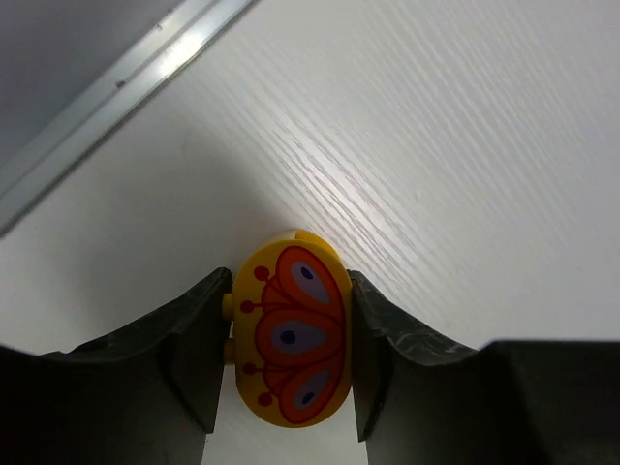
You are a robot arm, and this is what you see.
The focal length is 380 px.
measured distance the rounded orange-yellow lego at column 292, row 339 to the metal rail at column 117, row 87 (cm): 10.9
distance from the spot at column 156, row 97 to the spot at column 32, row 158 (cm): 4.9
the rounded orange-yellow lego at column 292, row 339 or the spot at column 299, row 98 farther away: spot at column 299, row 98
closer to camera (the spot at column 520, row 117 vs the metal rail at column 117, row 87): metal rail at column 117, row 87
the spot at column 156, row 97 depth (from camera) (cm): 13.8
